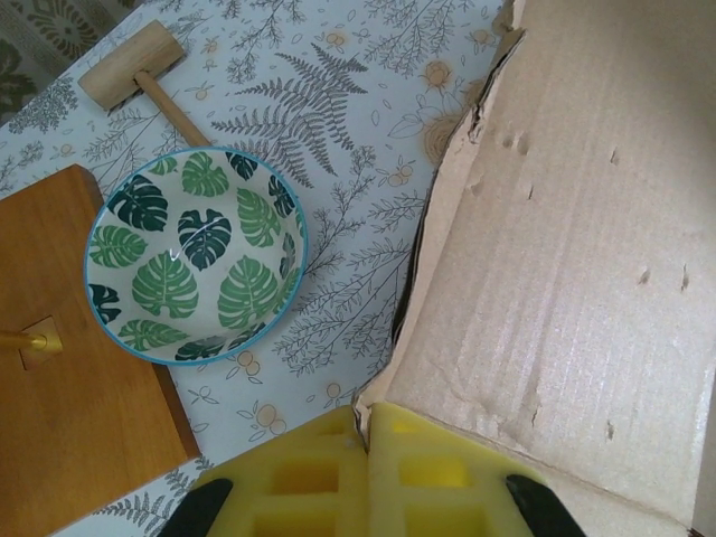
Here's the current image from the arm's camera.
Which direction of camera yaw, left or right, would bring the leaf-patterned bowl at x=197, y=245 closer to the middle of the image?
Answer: left
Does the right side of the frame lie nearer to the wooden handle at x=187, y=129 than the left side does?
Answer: no
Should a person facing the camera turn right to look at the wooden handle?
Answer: yes
